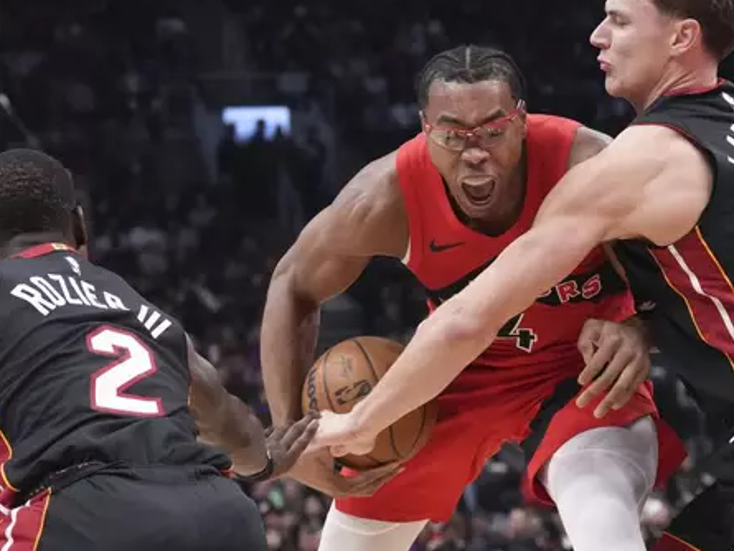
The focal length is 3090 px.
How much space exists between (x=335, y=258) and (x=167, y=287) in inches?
744

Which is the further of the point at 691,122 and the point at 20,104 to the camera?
the point at 20,104

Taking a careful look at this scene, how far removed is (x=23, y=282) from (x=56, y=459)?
0.48 m

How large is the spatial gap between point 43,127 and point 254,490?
8.17m

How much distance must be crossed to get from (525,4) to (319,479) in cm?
2477

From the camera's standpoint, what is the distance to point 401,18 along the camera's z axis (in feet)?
108

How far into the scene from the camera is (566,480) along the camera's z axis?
791 cm

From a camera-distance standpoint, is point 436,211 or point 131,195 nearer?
point 436,211

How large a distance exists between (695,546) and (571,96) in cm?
2283

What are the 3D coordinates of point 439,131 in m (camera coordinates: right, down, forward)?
(0.19, -0.38, 8.08)

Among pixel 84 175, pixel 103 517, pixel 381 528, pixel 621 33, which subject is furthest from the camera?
pixel 84 175

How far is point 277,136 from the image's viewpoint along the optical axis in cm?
2963

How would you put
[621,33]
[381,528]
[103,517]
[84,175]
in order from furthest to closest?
1. [84,175]
2. [381,528]
3. [621,33]
4. [103,517]

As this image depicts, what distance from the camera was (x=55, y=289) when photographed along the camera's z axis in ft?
22.2

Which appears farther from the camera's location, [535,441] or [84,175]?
[84,175]

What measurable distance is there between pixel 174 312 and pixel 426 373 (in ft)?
65.3

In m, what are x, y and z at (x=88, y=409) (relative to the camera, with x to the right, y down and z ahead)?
(-0.59, 0.28, 6.52)

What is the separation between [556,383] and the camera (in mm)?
8746

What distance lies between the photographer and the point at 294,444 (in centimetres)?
805

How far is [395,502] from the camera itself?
9006 millimetres

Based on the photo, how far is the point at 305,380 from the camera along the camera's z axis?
8993mm

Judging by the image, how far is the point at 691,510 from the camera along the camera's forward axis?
7.66 m

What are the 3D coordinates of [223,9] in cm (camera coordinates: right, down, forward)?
(-152, -282, 3269)
